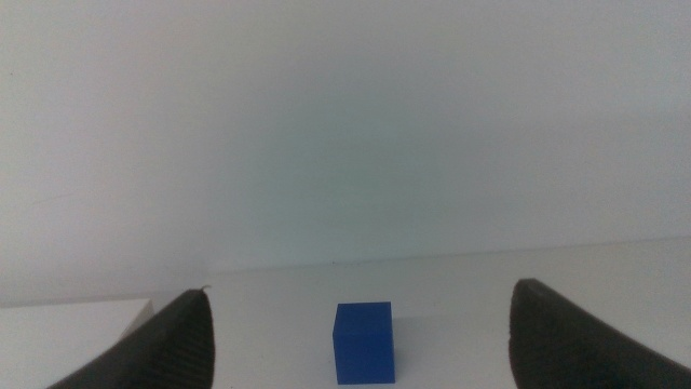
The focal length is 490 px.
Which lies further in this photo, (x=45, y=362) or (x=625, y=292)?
(x=625, y=292)

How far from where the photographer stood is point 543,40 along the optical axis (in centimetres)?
57.4

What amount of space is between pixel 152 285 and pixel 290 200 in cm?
22.8

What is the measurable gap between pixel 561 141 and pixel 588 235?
137 millimetres

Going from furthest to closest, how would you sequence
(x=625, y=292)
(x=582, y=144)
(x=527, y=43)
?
(x=582, y=144) > (x=527, y=43) > (x=625, y=292)

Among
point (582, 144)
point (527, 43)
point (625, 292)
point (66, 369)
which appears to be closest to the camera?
point (66, 369)

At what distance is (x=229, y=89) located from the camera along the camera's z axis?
591 mm

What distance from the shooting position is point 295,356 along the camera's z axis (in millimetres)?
481

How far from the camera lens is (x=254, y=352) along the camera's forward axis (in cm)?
49.1

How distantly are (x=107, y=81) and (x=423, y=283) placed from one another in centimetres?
45.1

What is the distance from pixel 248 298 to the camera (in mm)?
597

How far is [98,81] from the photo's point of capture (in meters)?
0.59

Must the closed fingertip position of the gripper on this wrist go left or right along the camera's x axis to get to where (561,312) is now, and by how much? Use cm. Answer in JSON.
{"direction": "right", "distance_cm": 3.9}

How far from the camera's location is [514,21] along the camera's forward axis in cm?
56.8

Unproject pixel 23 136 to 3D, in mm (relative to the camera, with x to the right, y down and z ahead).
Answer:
(-398, -72, 607)

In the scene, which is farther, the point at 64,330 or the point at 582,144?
the point at 582,144

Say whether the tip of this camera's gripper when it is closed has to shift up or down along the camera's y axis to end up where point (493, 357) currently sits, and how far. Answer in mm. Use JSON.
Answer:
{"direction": "down", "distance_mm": 118}

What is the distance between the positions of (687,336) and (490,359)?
18.5 cm

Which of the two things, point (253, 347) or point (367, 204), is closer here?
point (253, 347)

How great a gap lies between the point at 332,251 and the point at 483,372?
275 millimetres

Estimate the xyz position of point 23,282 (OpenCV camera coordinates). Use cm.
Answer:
(-43.8, 12.0, 66.9)

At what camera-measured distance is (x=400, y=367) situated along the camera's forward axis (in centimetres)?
44.9

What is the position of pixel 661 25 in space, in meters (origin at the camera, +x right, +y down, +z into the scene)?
(0.368, -0.197, 0.569)

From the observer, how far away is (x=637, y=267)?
587mm

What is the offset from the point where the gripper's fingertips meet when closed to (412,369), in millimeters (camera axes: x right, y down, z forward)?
(58, 127, 326)

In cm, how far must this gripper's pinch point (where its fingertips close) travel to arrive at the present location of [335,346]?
31.2

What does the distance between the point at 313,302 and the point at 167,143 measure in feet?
0.88
